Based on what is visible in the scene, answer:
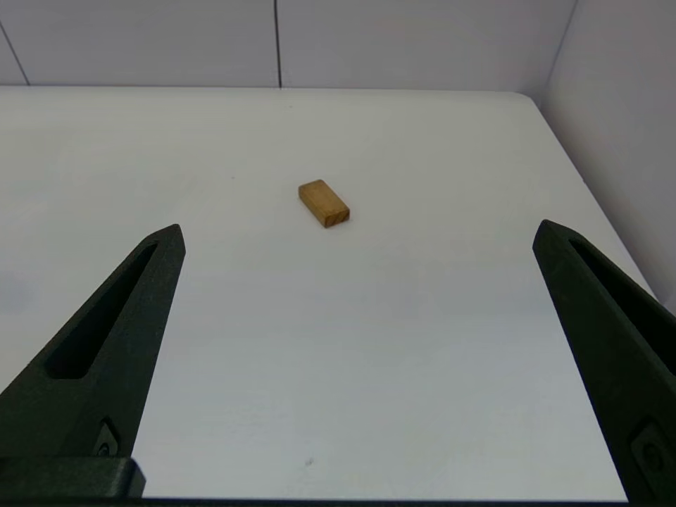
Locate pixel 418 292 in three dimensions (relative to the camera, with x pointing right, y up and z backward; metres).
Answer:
(0.069, -0.034, -0.395)

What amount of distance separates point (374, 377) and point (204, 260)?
18.9 centimetres

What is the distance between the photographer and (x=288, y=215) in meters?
0.465

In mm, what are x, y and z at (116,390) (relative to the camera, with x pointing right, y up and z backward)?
(-40, -25, -79)

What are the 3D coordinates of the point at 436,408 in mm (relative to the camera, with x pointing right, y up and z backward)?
(68, -108, -317)

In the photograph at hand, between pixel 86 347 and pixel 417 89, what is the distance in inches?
25.37

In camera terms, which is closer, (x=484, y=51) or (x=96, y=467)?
(x=96, y=467)

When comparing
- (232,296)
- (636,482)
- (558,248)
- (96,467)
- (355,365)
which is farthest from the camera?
(232,296)

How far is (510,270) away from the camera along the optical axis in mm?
419

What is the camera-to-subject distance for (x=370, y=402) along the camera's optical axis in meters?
0.318

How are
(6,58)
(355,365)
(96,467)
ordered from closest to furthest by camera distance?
(96,467)
(355,365)
(6,58)

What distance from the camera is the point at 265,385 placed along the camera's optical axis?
0.324 meters

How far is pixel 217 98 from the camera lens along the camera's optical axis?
654 millimetres

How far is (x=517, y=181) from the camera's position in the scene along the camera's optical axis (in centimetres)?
52.4

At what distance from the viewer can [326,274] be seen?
40.7 centimetres

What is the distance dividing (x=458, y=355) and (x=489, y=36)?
45.5 cm

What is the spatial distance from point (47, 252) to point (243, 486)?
0.963 feet

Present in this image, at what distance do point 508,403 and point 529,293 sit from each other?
113 mm

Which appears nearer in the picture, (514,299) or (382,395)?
(382,395)

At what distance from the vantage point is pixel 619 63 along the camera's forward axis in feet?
1.617

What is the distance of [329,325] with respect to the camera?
36.5 centimetres

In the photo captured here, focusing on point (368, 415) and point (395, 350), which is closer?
point (368, 415)

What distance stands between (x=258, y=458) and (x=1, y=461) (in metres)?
0.250
